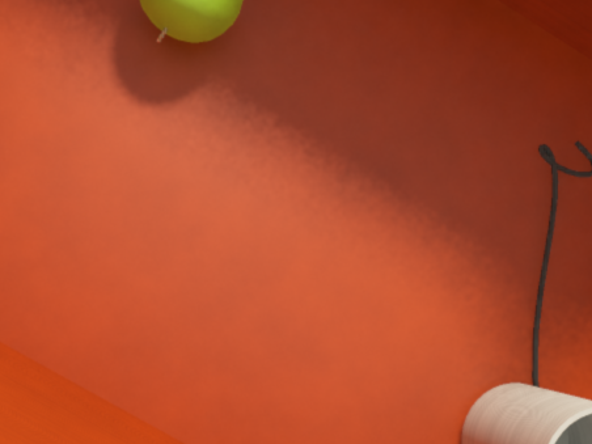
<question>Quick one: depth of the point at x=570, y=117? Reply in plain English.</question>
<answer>The camera is 53.8 cm from the point at x=570, y=117.</answer>
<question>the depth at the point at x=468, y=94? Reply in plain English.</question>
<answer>Depth: 52.2 cm.</answer>
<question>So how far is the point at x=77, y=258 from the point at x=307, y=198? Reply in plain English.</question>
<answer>Just about 16.1 cm.</answer>
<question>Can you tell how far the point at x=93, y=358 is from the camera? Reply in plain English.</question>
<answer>44.8 cm or so.</answer>
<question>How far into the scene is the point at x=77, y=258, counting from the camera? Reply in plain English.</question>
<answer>Close to 45.1 cm.</answer>
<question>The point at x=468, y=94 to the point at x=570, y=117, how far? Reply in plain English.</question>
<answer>Around 8.1 cm, point to point.</answer>
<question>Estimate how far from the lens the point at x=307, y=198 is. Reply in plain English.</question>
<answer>Approximately 48.8 cm.</answer>
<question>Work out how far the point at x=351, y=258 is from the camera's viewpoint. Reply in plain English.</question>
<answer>Its depth is about 49.1 cm.</answer>
